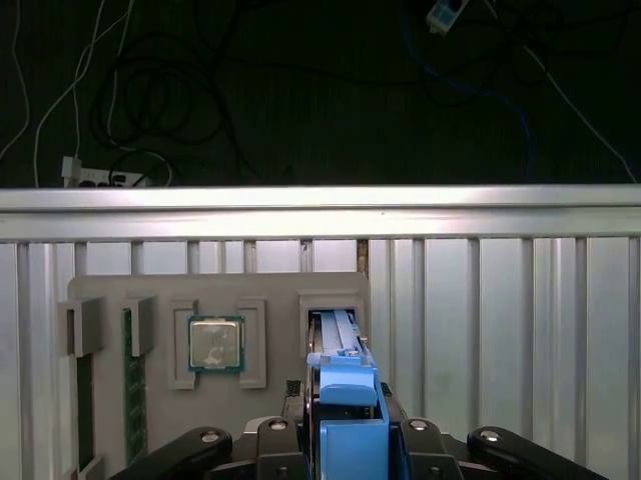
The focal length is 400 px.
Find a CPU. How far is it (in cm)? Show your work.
Position in the image: (217, 343)
Opposite edges: (188, 344), (242, 344)
Span in pixels = 242 - 188 = 54 px
Real span ≈ 3.6 cm
Depth = focal length · real span / span in pixels = 400 · 3.6 / 54 = 26.7 cm
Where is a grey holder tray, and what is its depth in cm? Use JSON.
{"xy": [271, 290], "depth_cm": 27.3}
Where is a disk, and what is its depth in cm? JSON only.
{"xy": [346, 384], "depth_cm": 12.7}
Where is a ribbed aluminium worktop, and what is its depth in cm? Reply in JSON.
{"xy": [501, 331], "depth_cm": 28.5}
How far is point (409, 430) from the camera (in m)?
0.109
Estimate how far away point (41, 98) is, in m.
1.103
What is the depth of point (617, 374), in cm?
28.7
